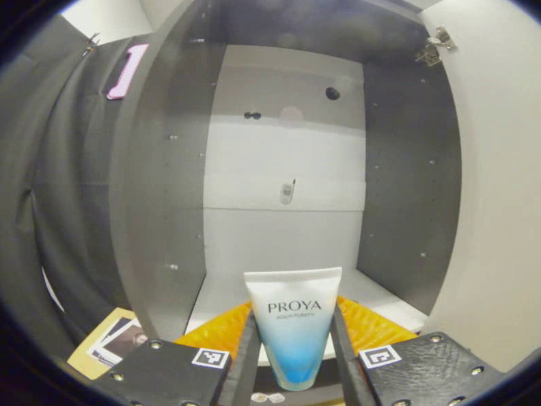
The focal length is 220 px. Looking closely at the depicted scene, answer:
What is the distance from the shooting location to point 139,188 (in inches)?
6.37

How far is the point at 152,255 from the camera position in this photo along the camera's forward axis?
187 millimetres

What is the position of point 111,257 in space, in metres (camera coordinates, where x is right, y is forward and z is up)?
(-0.567, 0.594, -0.222)

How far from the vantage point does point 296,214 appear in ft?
1.56

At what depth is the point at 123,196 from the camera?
0.14m

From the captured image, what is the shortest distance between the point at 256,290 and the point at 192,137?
0.30 m

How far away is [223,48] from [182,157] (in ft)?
1.19

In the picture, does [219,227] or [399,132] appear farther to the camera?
[219,227]

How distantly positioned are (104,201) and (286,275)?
75.2 centimetres

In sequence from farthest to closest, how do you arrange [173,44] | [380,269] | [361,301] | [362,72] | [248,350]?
[362,72]
[380,269]
[361,301]
[173,44]
[248,350]

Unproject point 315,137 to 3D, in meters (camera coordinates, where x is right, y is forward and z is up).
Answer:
(0.100, 0.468, 0.171)

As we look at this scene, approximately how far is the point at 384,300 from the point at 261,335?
32.8cm

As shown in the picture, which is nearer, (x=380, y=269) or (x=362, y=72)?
(x=380, y=269)

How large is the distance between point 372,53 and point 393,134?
0.27 m

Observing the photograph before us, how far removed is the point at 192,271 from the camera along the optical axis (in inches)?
13.25

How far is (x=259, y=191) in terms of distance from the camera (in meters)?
0.46

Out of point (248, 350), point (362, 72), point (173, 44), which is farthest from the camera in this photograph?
point (362, 72)

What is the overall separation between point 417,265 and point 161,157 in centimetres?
40.2

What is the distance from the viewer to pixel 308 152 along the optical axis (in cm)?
46.8

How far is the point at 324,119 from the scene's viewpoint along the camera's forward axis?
0.47 meters

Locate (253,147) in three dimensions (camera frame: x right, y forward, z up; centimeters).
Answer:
(-3.8, 45.4, 13.5)

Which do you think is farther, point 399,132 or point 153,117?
point 399,132

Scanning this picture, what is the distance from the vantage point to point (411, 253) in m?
0.31
